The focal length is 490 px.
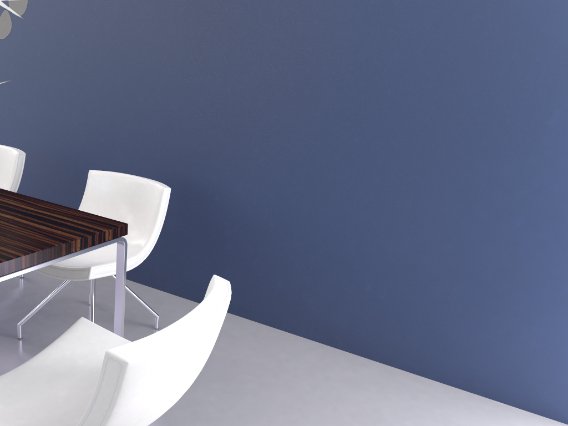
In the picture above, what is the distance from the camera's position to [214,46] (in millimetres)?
2679

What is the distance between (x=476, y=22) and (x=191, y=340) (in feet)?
6.05

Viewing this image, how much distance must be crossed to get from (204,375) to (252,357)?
0.30 metres

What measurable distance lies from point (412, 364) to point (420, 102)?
4.38ft

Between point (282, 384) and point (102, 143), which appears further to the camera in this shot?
point (102, 143)

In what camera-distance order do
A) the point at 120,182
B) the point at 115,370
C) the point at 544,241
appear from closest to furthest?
the point at 115,370, the point at 544,241, the point at 120,182

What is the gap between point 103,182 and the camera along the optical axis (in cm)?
264

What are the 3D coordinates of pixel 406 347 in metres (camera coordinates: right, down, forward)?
(0.64, 0.70, 2.56)

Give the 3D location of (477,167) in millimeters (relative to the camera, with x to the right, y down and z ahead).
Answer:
(887, -207, 2257)

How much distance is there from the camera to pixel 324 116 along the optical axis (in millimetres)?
2503

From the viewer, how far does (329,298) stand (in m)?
2.68

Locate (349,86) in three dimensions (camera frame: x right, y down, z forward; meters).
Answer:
(0.32, -0.62, 2.42)

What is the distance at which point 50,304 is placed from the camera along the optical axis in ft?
9.23

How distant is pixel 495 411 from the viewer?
234 cm

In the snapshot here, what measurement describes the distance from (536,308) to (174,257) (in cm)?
202

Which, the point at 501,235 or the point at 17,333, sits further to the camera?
the point at 17,333

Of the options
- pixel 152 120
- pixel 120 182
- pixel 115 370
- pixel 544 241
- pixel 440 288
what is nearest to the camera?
pixel 115 370

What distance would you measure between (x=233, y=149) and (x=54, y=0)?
1.54 meters

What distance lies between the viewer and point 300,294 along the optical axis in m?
2.75

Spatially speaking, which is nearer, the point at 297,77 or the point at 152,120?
the point at 297,77

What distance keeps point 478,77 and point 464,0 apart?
0.34 m

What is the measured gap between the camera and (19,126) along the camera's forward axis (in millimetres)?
3397

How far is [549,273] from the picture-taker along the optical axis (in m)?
2.22
